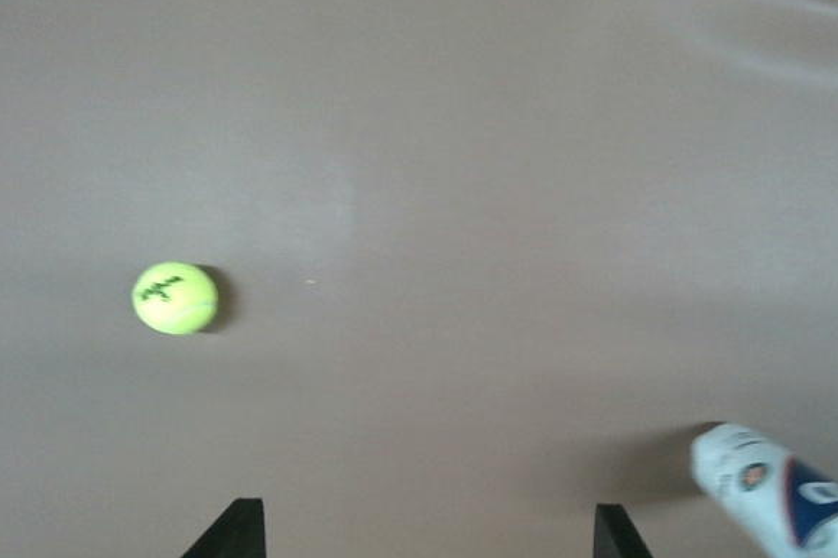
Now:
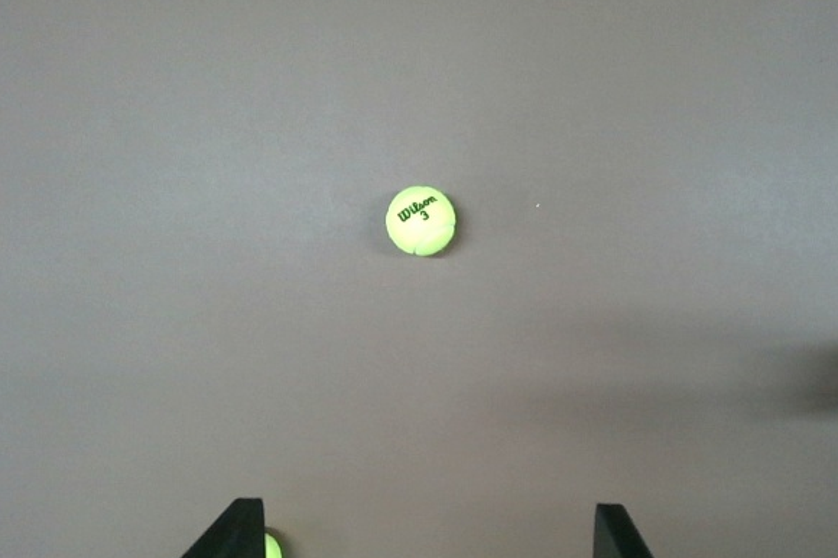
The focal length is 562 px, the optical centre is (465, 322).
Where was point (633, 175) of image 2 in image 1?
[411, 252]
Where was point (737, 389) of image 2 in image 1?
[528, 481]
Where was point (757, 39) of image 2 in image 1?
[542, 112]
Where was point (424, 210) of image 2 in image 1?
[164, 291]
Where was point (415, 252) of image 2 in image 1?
[167, 331]
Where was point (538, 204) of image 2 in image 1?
[311, 280]
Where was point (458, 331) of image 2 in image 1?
[231, 409]
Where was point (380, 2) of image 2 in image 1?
[145, 65]
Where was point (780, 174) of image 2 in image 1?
[570, 254]
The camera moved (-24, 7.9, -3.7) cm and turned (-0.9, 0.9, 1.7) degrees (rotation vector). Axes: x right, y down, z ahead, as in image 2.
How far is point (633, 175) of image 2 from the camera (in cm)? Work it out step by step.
In image 1: (411, 252)
Lens distortion: small
With the camera's turn undone = (411, 252) rotated by (0.9, -0.9, -1.7) degrees = (400, 245)
Parallax in x = 400 - 633 = -233 px
Pixels from centre = 400 - 465 = -65 px
Depth = (focal length * move right - pixels from centre * move ahead) / parallax = (562 * (-24) - (-65) * (-3.7)) / (-233) = (-13488 - 240.5) / (-233) = -13728.5 / (-233) = 58.9 cm
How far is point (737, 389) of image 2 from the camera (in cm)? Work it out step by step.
In image 1: (528, 481)
Lens distortion: small
With the camera's turn undone = (528, 481) rotated by (0.9, -0.9, -1.7) degrees = (523, 469)
Parallax in x = 523 - 737 = -214 px
Pixels from centre = 523 - 465 = 58 px
Depth = (focal length * move right - pixels from centre * move ahead) / parallax = (562 * (-24) - 58 * (-3.7)) / (-214) = (-13488 - (-214.6)) / (-214) = -13273.4 / (-214) = 62.0 cm
